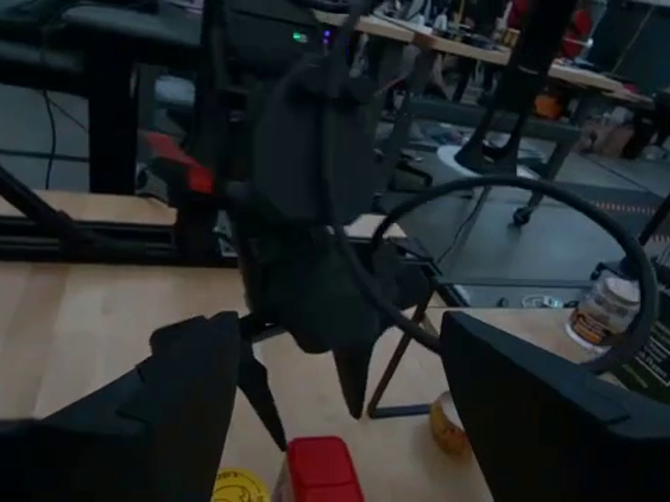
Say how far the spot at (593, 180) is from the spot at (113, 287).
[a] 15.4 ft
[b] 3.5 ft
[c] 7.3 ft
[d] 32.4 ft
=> a
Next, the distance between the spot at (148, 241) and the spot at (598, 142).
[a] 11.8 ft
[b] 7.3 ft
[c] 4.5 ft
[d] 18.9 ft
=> d
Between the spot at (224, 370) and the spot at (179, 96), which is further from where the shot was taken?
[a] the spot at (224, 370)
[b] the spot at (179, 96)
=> b
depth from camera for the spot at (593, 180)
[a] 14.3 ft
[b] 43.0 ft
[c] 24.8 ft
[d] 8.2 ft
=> a
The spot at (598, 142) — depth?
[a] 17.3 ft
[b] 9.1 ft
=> a
